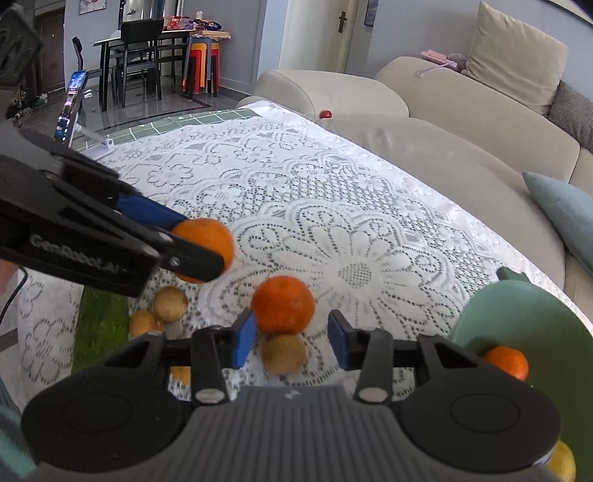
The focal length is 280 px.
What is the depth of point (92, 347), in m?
0.13
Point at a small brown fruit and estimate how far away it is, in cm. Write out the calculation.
Location: (284, 353)
Edges: (261, 355), (307, 355)
Size in pixels = 307 − 261 = 46 px
Real size ≈ 2.9 cm
Depth = focal length × real size ÷ size in pixels = 280 × 2.9 ÷ 46 = 17.7 cm
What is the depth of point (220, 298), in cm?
21.2
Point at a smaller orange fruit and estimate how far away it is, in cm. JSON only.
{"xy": [507, 362], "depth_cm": 14.2}
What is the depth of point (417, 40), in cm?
102.6
